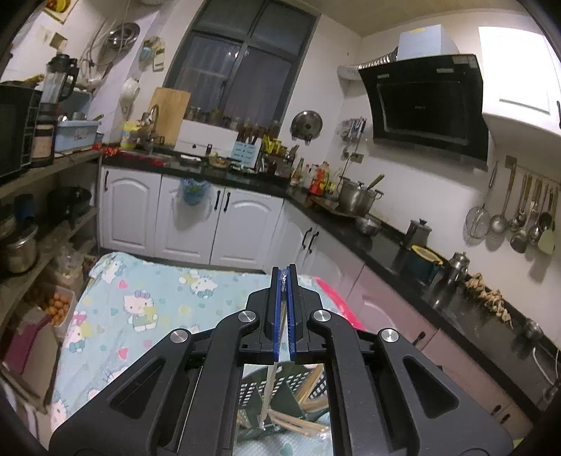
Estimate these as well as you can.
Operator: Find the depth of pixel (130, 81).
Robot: Roughly 1.033 meters.
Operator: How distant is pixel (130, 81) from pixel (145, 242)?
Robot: Roughly 1.198 meters.
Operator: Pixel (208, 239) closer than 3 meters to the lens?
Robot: Yes.
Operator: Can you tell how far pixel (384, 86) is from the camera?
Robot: Roughly 1.073 meters.
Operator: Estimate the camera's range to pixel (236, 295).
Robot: Roughly 0.587 meters.
